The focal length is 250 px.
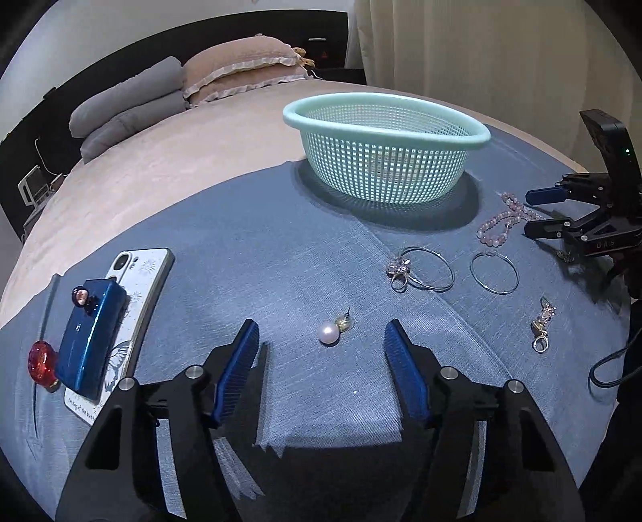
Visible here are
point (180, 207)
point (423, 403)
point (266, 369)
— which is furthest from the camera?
point (180, 207)

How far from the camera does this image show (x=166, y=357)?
12.6 centimetres

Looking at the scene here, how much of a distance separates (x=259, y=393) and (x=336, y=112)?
305mm

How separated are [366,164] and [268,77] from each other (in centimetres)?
127.7

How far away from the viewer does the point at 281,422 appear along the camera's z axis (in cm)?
10.1

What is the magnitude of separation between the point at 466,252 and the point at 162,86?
1.299 m

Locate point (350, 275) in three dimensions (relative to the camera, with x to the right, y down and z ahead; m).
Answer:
(0.020, 0.009, 0.160)

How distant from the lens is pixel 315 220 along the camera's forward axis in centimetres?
19.9

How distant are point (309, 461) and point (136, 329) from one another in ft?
0.452

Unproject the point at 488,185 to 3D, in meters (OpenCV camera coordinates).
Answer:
(0.206, -0.094, 0.242)

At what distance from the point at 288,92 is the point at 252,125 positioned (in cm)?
48.3

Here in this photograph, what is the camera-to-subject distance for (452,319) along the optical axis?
0.132 meters

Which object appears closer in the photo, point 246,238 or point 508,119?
point 246,238

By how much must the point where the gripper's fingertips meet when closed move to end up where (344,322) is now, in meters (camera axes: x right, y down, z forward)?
(0.014, 0.000, 0.007)

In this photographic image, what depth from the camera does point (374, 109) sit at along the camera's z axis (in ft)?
0.912

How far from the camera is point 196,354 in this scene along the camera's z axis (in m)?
0.128

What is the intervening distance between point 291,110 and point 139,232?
198mm

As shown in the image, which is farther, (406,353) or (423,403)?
(406,353)

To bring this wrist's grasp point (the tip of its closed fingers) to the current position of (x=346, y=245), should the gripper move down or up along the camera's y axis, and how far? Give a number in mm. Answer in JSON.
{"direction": "up", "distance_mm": 47}

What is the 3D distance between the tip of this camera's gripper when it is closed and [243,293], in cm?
5.8

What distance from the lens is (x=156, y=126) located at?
729 millimetres

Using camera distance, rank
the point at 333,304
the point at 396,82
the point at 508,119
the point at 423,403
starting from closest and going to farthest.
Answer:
the point at 423,403 < the point at 333,304 < the point at 508,119 < the point at 396,82

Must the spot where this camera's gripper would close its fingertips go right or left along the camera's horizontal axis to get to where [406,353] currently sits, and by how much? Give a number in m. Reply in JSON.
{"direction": "right", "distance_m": 0.033}

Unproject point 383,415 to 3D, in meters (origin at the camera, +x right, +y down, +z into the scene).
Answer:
(0.030, 0.074, 0.100)

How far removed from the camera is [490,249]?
17.1 cm

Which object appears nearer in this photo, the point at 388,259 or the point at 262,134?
the point at 388,259

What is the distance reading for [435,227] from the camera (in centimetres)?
19.2
